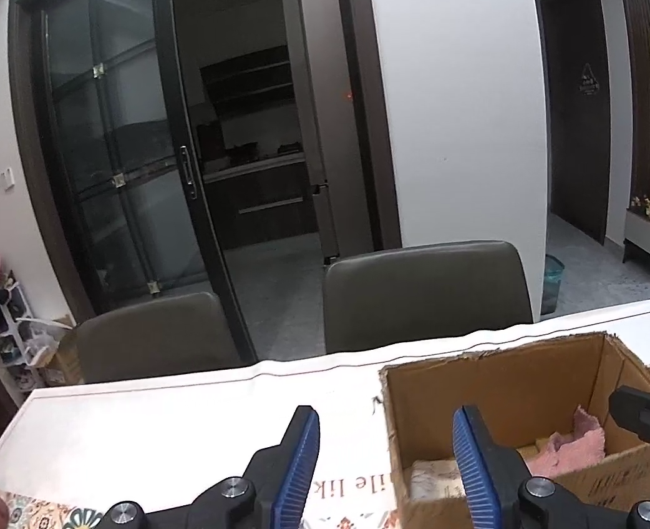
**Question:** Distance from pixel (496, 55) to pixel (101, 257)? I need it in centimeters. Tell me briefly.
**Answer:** Between pixel (101, 257) and pixel (496, 55), the distance is 182.8 centimeters.

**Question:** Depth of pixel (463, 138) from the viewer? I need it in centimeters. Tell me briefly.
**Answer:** From the lens, pixel (463, 138) is about 123.1 centimeters away.

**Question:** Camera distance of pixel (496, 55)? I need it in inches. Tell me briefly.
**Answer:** Along the camera's viewing axis, pixel (496, 55) is 43.3 inches out.

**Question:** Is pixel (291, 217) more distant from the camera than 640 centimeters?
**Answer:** No.

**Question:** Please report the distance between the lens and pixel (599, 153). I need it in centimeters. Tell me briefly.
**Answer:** Pixel (599, 153) sits 225.4 centimeters from the camera.

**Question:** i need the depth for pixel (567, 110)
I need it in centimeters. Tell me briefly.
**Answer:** Pixel (567, 110) is at a depth of 261.1 centimeters.

